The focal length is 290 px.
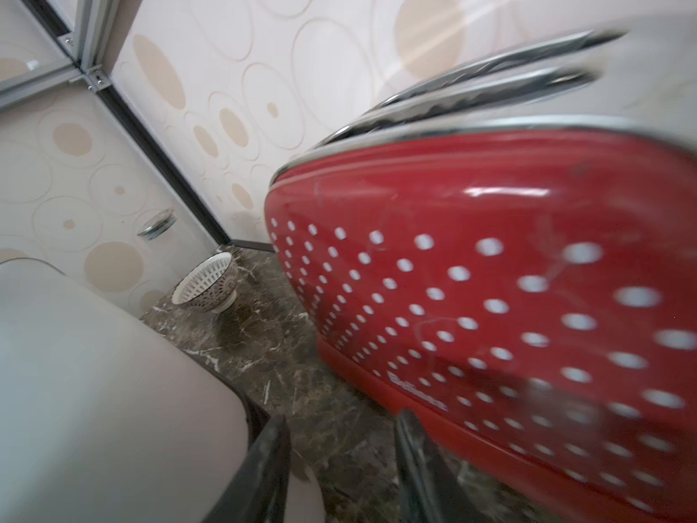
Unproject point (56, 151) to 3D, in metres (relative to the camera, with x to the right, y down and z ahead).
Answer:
(-0.570, -0.201, 0.557)

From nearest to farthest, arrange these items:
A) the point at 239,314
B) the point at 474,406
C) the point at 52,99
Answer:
the point at 474,406, the point at 239,314, the point at 52,99

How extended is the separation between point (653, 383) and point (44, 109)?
86.0 centimetres

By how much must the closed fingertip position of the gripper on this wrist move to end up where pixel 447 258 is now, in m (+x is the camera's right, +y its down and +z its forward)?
(0.038, -0.051, 0.014)

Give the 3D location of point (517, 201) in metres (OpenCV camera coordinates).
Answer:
(0.048, -0.016, 0.085)

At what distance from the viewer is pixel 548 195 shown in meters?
0.080

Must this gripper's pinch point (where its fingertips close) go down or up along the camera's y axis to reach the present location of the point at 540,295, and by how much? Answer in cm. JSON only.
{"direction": "up", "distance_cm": 4.0}

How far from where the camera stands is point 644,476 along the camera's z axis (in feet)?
0.368

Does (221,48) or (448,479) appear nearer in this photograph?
(448,479)

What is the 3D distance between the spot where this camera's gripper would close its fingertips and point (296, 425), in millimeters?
209

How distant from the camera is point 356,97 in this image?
0.980ft

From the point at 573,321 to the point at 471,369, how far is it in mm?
54

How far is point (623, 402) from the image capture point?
0.098 m

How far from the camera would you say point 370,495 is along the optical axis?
0.209 metres

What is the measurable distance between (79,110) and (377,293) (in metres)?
0.761

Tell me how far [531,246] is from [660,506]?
0.390 feet

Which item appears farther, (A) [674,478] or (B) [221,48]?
(B) [221,48]

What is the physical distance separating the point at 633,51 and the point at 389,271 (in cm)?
11.2

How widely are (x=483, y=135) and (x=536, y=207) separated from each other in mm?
27

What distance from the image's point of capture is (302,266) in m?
0.206

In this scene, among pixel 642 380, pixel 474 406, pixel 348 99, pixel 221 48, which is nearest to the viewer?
pixel 642 380

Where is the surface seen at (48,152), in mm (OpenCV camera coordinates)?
(-578, -196, 548)

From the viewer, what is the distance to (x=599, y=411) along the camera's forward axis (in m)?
0.106

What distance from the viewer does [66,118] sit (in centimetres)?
56.2

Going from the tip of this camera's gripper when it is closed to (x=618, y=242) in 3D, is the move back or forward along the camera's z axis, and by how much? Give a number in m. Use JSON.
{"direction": "back", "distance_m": 0.021}

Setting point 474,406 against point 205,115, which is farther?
point 205,115

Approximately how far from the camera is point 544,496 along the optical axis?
0.154 meters
